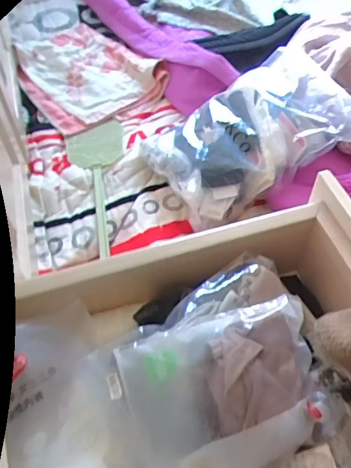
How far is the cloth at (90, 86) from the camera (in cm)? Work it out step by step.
Opposite edges: (38, 109), (155, 60)
Actual size ≈ 32.4 cm
Size in pixels = √((155 − 38)² + (109 − 60)²) = 127 px
Focal length ≈ 430 px
Distance from the camera = focal length × actual size / size in pixels = 430 × 32.4 / 127 = 109.7 cm
